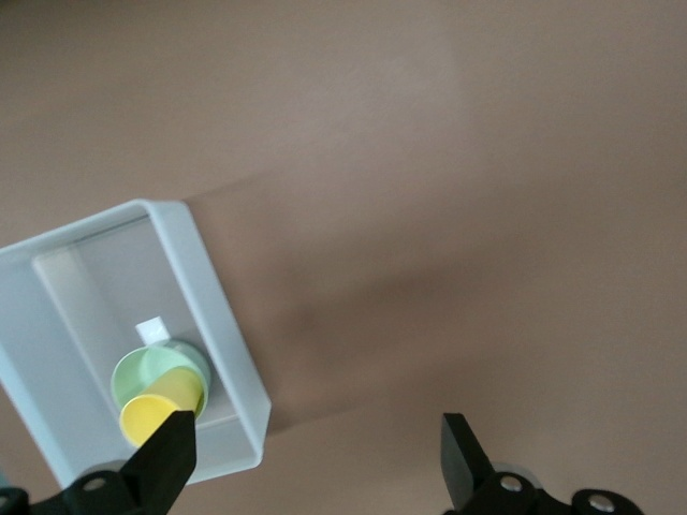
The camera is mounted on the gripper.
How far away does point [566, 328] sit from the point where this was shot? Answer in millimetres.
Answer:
527 mm
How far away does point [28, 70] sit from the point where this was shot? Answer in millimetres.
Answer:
478 mm
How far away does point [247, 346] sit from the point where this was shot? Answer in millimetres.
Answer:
549 mm
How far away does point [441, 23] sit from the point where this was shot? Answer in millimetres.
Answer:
451 mm
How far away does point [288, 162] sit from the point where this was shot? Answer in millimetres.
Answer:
492 mm
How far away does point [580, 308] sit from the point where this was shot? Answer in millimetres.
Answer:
521 mm
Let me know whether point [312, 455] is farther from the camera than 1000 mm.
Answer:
no
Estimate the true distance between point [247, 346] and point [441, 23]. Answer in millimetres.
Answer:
451 mm
